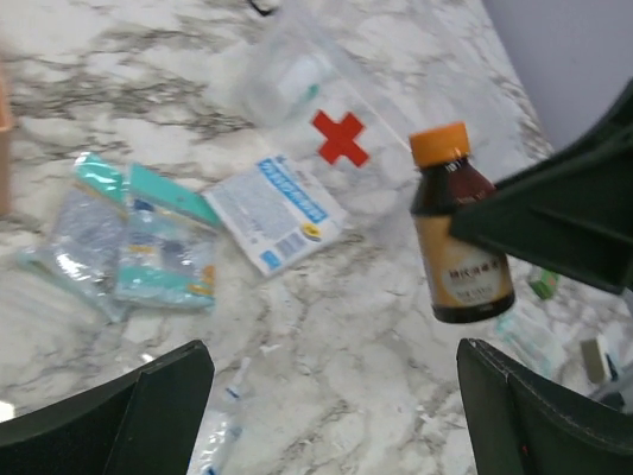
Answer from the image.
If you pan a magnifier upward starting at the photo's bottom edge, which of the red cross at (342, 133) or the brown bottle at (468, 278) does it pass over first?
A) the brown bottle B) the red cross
A
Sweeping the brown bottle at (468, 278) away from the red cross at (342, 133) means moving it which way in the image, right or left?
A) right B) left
A
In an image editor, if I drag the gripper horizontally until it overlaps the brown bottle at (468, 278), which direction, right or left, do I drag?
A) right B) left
A
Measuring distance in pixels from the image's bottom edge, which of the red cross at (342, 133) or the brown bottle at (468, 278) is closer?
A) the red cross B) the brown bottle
B
